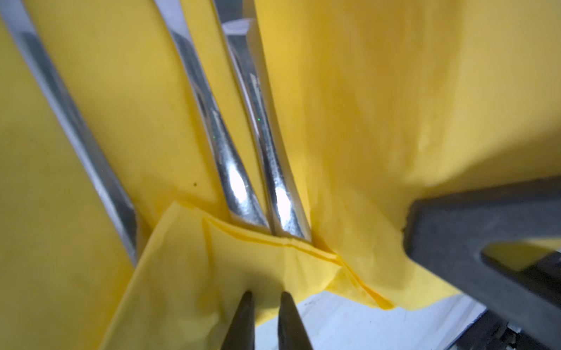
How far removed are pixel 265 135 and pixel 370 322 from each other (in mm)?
133

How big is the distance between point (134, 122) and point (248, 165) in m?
0.036

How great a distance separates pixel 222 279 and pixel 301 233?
3.4 cm

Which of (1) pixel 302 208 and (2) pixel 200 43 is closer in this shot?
(2) pixel 200 43

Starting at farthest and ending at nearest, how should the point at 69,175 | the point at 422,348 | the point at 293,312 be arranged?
the point at 422,348, the point at 293,312, the point at 69,175

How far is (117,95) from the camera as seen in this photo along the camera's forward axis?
60 millimetres

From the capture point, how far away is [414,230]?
0.064 metres

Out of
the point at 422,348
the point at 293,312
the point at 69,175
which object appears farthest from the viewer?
the point at 422,348

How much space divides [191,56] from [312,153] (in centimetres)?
5.2

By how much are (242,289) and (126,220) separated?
46mm

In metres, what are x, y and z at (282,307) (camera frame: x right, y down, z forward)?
(0.000, 0.043, 0.084)

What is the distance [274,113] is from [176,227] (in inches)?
1.87

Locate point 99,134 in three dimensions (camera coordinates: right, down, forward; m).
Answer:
(-0.048, -0.010, 0.060)

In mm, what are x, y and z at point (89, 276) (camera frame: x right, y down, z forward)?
(-55, 28, 67)

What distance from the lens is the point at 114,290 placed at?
0.071m

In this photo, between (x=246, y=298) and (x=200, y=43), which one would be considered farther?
(x=246, y=298)

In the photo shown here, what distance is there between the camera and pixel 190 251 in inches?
3.01

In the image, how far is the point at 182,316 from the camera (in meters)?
0.079

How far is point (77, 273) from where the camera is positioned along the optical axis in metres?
0.065

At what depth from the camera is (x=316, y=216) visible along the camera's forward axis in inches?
3.94

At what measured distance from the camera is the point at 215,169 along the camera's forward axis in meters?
0.077

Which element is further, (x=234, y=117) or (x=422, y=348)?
(x=422, y=348)

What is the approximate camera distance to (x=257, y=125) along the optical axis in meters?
0.080
